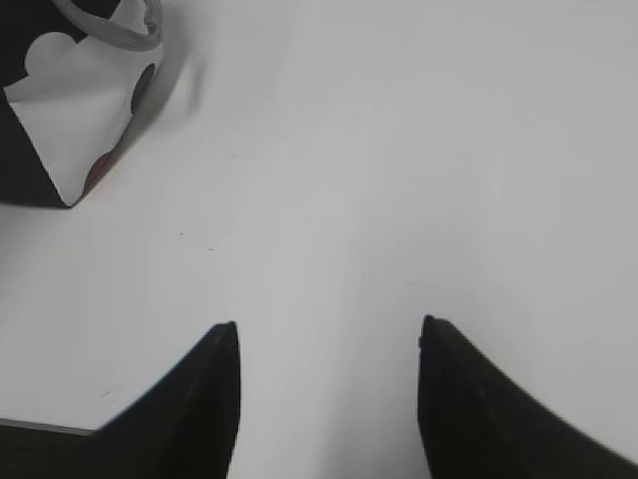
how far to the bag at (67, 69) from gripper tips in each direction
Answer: 18.2 centimeters left; 2.6 centimeters up; 31.7 centimeters forward
